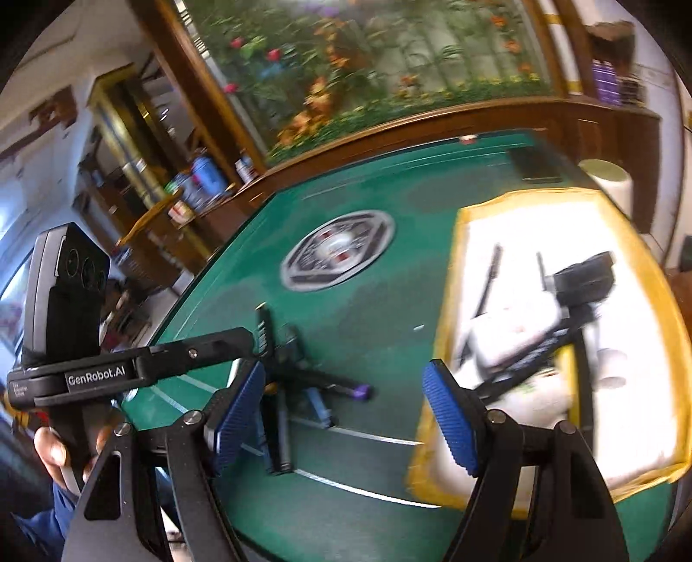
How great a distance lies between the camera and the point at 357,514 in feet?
0.460

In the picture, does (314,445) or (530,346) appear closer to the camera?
(530,346)

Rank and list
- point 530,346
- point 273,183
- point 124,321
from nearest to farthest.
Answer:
1. point 530,346
2. point 273,183
3. point 124,321

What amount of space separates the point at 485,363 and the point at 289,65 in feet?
5.234

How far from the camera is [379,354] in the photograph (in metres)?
0.239

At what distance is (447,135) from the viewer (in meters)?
1.055

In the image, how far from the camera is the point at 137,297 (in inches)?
127.02

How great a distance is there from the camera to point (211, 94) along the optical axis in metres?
1.181

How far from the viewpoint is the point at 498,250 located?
0.248m

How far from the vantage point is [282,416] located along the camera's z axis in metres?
0.224

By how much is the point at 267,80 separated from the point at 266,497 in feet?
5.651

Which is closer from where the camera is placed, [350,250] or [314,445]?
[314,445]

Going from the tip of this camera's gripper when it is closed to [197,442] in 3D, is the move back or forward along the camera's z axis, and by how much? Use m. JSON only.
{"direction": "back", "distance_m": 0.068}

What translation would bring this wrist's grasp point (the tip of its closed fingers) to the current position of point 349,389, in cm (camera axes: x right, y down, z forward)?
(0.3, 4.5, 8.0)

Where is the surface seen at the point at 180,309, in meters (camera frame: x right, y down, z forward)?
(-0.387, 0.044, 0.540)

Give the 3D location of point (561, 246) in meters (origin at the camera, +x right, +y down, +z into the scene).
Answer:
(0.225, -0.047, 0.205)

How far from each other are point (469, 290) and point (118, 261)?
488.5 centimetres

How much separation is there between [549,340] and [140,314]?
153.45 inches

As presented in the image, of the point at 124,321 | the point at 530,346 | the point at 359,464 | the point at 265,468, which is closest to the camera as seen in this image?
the point at 530,346

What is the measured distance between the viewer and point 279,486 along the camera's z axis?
0.177 meters

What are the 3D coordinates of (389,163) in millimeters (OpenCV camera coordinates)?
(111, -319, 607)

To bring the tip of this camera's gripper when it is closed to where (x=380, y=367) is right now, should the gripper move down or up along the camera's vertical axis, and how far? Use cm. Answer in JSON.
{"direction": "down", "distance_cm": 3.1}

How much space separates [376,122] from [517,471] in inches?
57.79

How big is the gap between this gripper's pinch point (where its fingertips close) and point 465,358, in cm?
9.6

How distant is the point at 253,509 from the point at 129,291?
433.7 centimetres

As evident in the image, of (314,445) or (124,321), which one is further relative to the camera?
(124,321)

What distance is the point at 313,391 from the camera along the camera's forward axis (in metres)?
0.231
